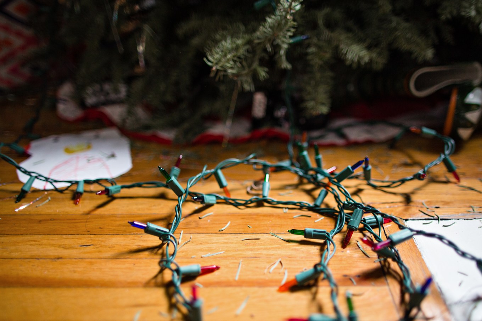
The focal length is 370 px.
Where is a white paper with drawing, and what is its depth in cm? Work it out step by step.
Location: (78, 156)
Edge pixels: (21, 165), (129, 150)
Span in the image = sqrt((129 - 21)^2 + (165 - 150)^2) = 109 px
True span ≈ 17.0 cm
Depth = focal length * true span / span in the image = 370 * 17.0 / 109 = 57.7 cm
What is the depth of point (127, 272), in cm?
37.7
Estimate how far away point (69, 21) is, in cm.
61.2
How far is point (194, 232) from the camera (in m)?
0.42
